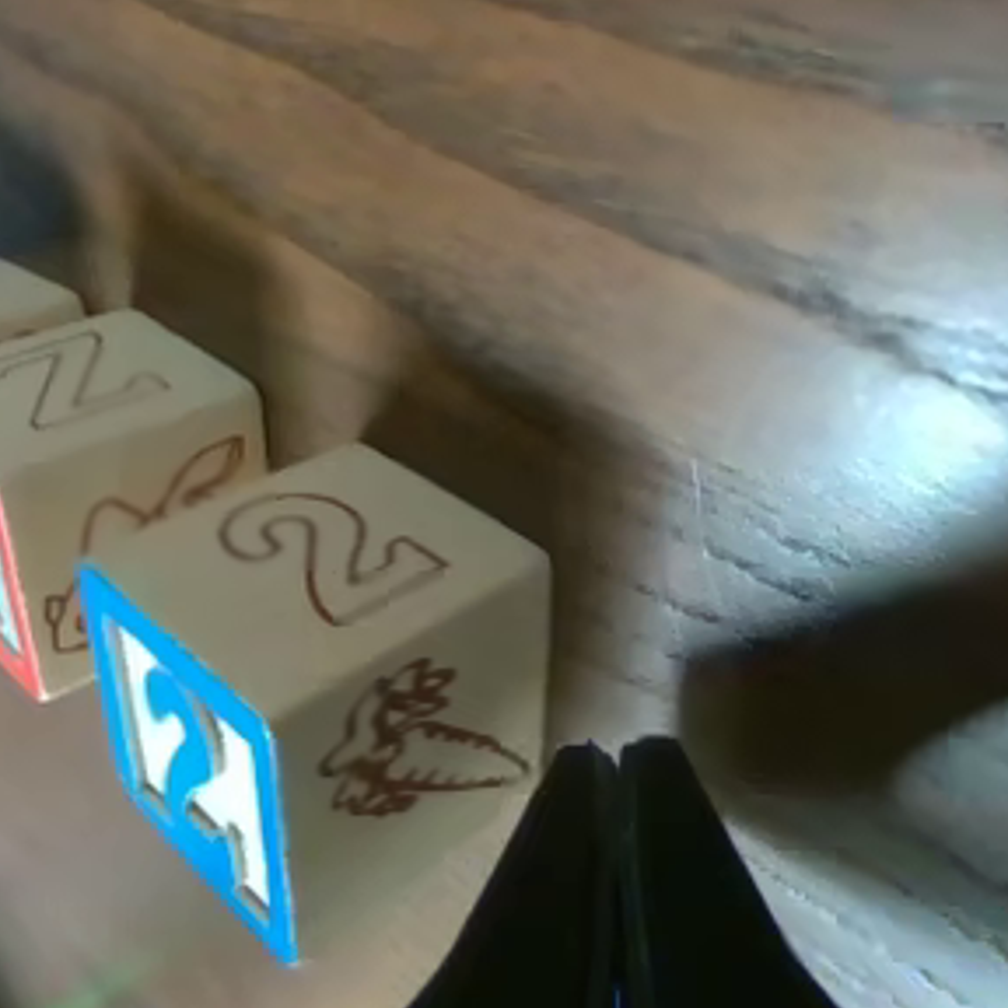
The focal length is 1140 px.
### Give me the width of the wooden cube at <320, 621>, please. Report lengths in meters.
Approx. 0.043 meters.

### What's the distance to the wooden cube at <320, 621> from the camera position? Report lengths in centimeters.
Approx. 9.2 centimeters.

